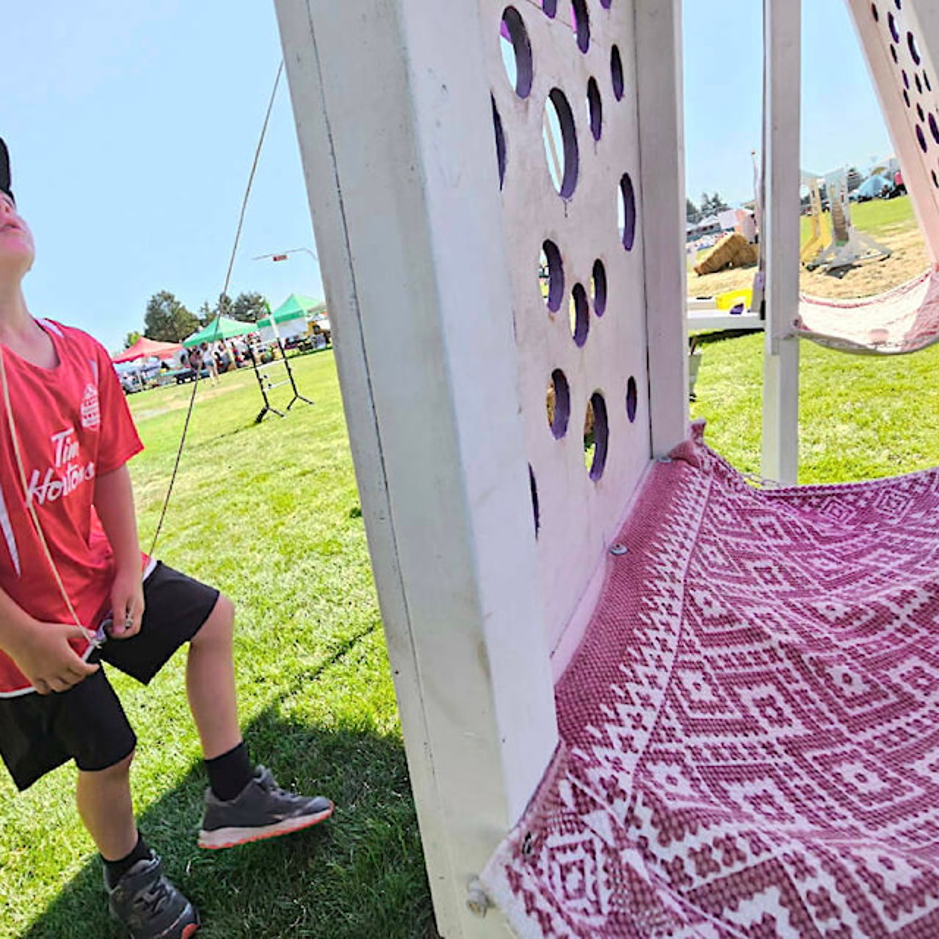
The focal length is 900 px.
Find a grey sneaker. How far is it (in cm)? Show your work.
Position in the image: (258, 813)
Edges: (203, 825), (333, 803)
Apparent span = √((333 − 203)² + (825 − 803)²) = 132 px
Real span ≈ 21.3 cm
Distance from the camera = focal length × real span / apparent span = 900 × 21.3 / 132 = 145.2 cm
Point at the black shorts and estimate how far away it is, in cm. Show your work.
Position in the image: (96, 699)
Edges: (11, 772), (210, 587)
Apparent span = √((210 − 11)² + (772 − 587)²) = 272 px
Real span ≈ 37.4 cm
Distance from the camera = focal length × real span / apparent span = 900 × 37.4 / 272 = 123.8 cm
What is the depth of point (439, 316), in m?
0.692
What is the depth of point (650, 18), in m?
1.367
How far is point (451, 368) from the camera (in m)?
0.705
